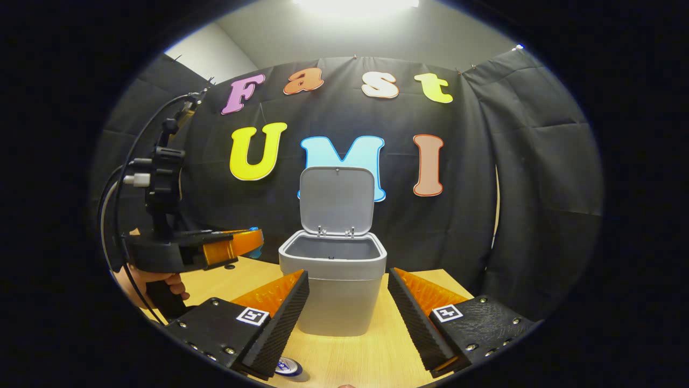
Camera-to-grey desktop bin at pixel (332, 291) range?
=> 0.275 m from the camera.
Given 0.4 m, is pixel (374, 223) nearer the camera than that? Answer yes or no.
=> No.
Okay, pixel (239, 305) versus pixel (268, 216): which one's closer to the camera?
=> The closer one is pixel (239, 305).
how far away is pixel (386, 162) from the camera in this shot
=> About 0.639 m.
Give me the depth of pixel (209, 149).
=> I'd say 0.663 m.
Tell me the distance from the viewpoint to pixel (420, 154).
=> I'd estimate 0.633 m.
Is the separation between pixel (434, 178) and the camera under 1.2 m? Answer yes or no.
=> Yes.
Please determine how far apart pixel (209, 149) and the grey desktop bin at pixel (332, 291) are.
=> Around 0.944 m.
